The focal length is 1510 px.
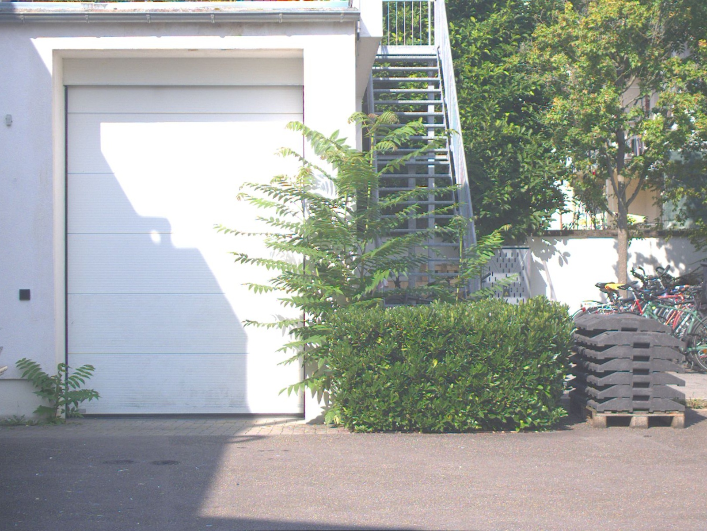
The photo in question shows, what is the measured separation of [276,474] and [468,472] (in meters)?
1.37

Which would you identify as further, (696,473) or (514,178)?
(514,178)

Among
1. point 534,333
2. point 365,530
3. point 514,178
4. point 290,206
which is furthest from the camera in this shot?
point 514,178

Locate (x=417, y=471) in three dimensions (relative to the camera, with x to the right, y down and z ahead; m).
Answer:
(0.45, 1.45, 10.76)

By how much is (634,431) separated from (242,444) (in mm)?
3538

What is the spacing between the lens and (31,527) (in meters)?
8.36

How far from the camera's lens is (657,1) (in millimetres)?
21766

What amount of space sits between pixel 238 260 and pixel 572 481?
5.83 meters

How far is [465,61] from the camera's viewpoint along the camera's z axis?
25501mm

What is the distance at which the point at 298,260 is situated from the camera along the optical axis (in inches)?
611

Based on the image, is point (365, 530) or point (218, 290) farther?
point (218, 290)

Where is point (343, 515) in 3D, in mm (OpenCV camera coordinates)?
(-59, 1461, 8912)

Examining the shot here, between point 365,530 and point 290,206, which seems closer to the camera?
point 365,530

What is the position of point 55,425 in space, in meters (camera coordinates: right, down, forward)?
(-2.86, 1.52, 14.54)

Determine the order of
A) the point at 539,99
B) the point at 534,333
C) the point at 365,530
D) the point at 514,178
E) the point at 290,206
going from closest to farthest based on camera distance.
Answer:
1. the point at 365,530
2. the point at 534,333
3. the point at 290,206
4. the point at 514,178
5. the point at 539,99

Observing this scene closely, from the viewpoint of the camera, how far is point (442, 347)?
12.7m

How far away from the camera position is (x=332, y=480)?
10.3 meters

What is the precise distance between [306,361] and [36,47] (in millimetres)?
4022

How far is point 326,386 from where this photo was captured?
14522mm

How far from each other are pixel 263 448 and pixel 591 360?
3.82 m

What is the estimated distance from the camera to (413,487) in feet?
32.5

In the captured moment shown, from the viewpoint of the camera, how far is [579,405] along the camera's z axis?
14.9 metres

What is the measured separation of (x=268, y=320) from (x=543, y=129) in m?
11.7
